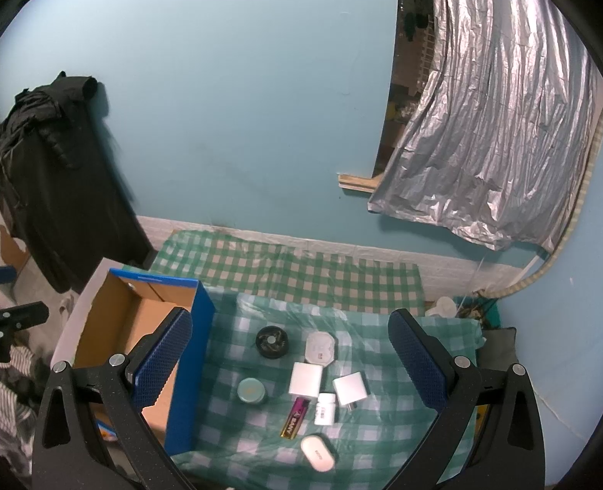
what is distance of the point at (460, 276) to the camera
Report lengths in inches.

38.7 inches

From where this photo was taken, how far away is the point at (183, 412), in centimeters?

27.2 centimeters

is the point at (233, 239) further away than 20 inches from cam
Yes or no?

yes

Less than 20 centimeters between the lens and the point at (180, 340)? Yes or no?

yes

